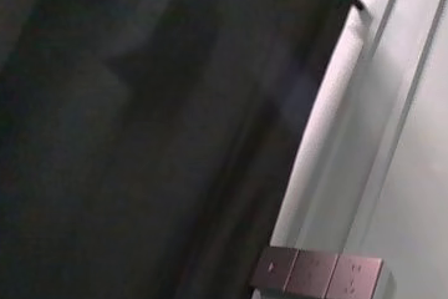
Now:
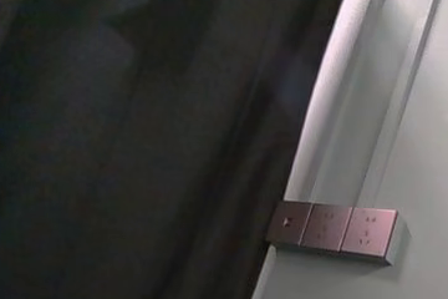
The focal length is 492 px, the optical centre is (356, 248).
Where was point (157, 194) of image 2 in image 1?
[141, 238]
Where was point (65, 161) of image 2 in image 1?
[48, 203]
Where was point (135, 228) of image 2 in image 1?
[116, 271]
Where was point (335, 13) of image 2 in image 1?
[327, 61]
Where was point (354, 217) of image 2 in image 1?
[339, 264]
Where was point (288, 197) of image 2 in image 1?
[274, 243]
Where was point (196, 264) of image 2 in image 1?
out of view
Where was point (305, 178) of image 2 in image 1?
[291, 226]
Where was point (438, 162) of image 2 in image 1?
[425, 212]
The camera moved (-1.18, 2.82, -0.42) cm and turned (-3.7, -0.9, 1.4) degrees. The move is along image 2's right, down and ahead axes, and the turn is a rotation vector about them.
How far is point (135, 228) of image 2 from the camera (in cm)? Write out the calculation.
In image 1: (116, 271)
Lens distortion: small
Corrected for the turn = (116, 271) rotated by (3.7, 0.9, -1.4) degrees = (126, 245)
Shift in y = 245 − 228 = 17 px
Pixels from centre = 245 − 248 = -3 px
Depth = (focal length × move down − pixels from centre × move ahead) ÷ shift = (492 × 2.82 − (-3) × (-0.42)) ÷ 17 = (1387.44 − 1.26) ÷ 17 = 1386.18 ÷ 17 = 81.5 cm
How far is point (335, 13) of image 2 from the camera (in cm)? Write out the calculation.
In image 1: (327, 61)
Lens distortion: small
Corrected for the turn = (327, 61) rotated by (3.7, 0.9, -1.4) degrees = (329, 25)
Shift in y = 25 − 13 = 12 px
Pixels from centre = 25 − 248 = -223 px
Depth = (focal length × move down − pixels from centre × move ahead) ÷ shift = (492 × 2.82 − (-223) × (-0.42)) ÷ 12 = (1387.44 − 93.66) ÷ 12 = 1293.78 ÷ 12 = 107.8 cm
